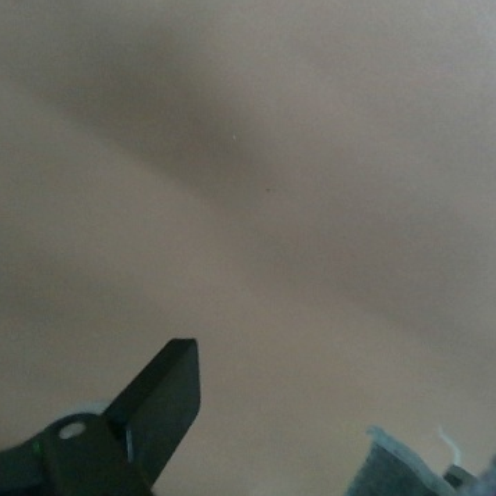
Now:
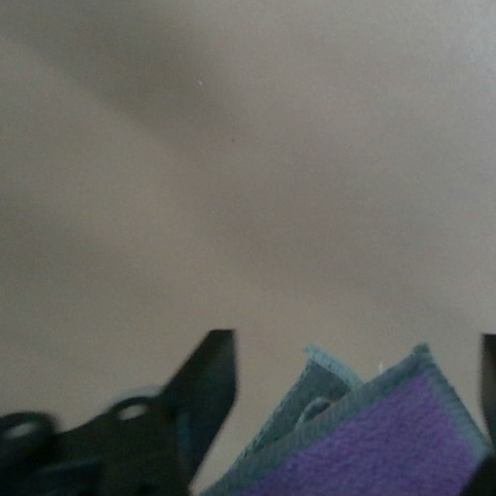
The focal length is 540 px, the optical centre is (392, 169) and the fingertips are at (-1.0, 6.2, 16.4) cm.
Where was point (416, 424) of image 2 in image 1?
out of view
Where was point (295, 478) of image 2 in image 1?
out of view
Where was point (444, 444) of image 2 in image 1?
out of view
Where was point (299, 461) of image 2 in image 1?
out of view
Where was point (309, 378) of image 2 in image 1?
[376, 463]
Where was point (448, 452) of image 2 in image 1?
out of view
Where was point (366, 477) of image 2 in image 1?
out of view
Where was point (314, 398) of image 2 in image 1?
[383, 485]
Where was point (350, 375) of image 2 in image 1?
[420, 465]
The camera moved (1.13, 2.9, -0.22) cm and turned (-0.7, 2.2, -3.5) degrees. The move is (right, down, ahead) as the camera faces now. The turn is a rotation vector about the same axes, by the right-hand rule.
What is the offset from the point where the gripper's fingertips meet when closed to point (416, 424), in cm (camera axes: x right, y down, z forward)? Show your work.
In image 1: out of view, so can't triangulate
Estimated depth ≈ 15.3 cm
Right of the camera = (x − centre x) × depth / focal length = (416 − 392) × 15.3 / 540 = 0.7 cm
Down from the camera = (y − centre y) × depth / focal length = (424 − 169) × 15.3 / 540 = 7.2 cm
From the fingertips = (right, down, depth) − fingertips = (0.7, 7.2, 15.3) − (-1.0, 6.2, 16.4) = (1.7, 1.0, -1.1) cm
Would closing now pinch that exact spot? yes
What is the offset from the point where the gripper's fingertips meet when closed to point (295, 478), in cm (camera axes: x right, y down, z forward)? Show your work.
In image 1: out of view, so can't triangulate
Estimated depth ≈ 15.1 cm
Right of the camera = (x − centre x) × depth / focal length = (295 − 392) × 15.1 / 540 = -2.7 cm
Down from the camera = (y − centre y) × depth / focal length = (478 − 169) × 15.1 / 540 = 8.6 cm
From the fingertips = (right, down, depth) − fingertips = (-2.7, 8.6, 15.1) − (-1.0, 6.2, 16.4) = (-1.7, 2.4, -1.3) cm
Would closing now pinch that exact spot? no
